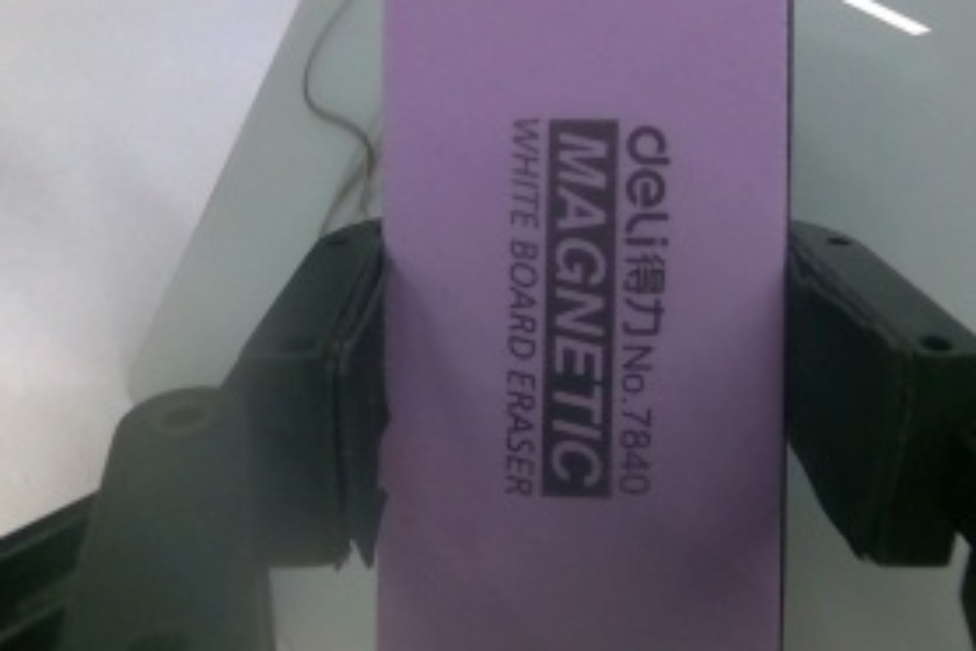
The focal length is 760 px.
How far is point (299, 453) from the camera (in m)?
0.071
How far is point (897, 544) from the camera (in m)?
0.073
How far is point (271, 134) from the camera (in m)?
0.207
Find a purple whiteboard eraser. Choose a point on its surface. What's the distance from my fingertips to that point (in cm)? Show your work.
Where the fingertips would meet: pixel (569, 274), depth ≈ 11.2 cm
Purple whiteboard eraser: pixel (585, 208), depth ≈ 8.6 cm
Forward = object depth - fingertip depth = 8.6 - 11.2 = -2.6 cm
Right of the fingertips ≈ 0.0 cm
Down from the fingertips ≈ -0.9 cm
Straight-line distance = √(forward² + right² + down²) = √((-2.6)² + 0.0² + (-0.9)²) = 2.8 cm
